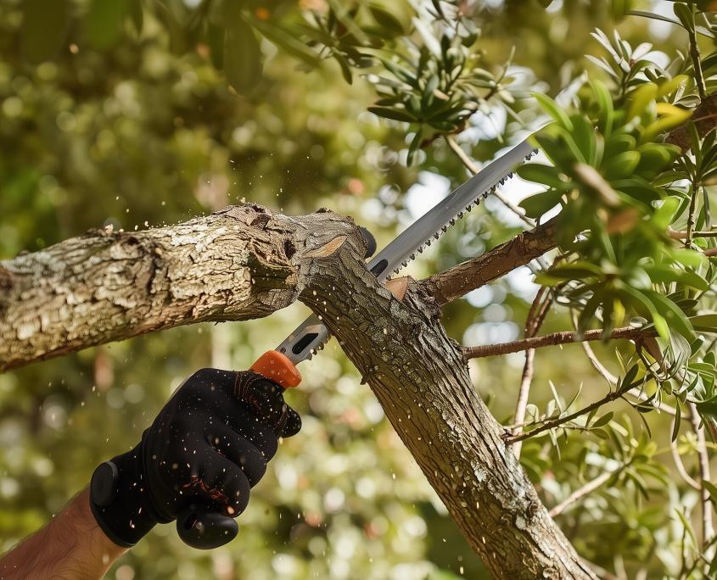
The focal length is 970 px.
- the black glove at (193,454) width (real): 99 mm.
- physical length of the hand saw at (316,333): 409 mm.
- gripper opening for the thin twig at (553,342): 9 mm.
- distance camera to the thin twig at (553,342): 737 mm.
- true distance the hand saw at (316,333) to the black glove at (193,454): 133 mm.
